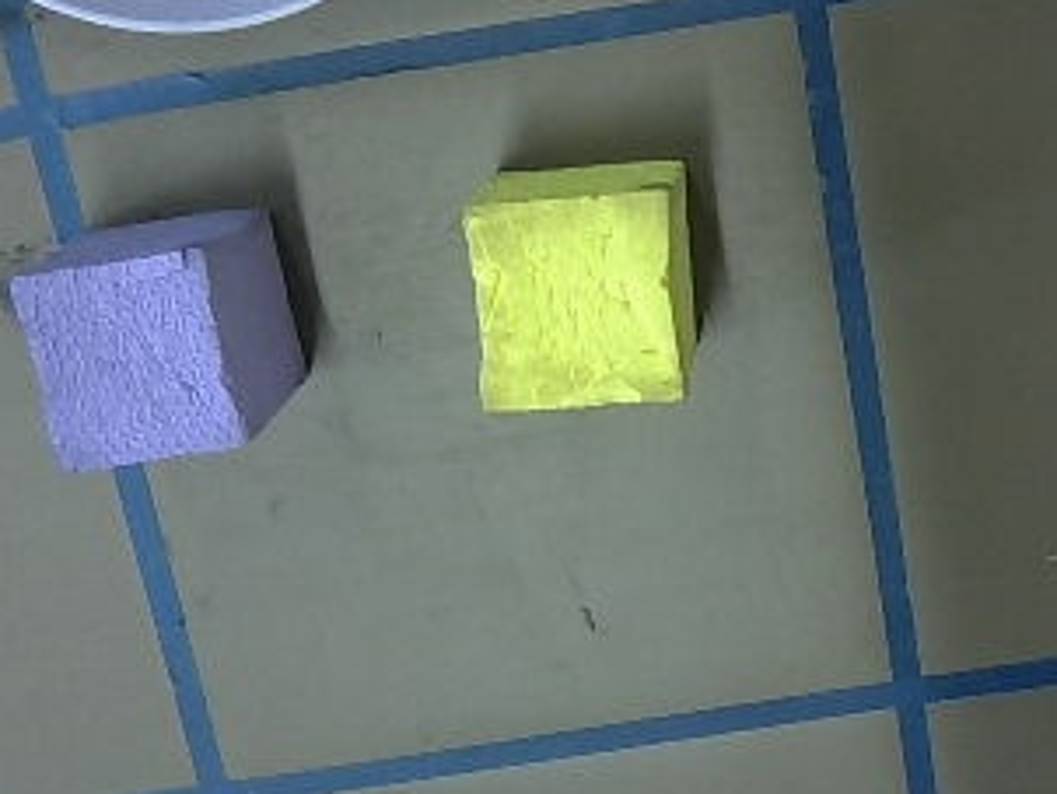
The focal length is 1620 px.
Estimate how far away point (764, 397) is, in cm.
52.6
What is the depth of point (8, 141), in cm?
50.2
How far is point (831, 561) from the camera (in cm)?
54.0
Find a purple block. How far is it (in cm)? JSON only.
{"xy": [166, 348], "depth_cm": 45.5}
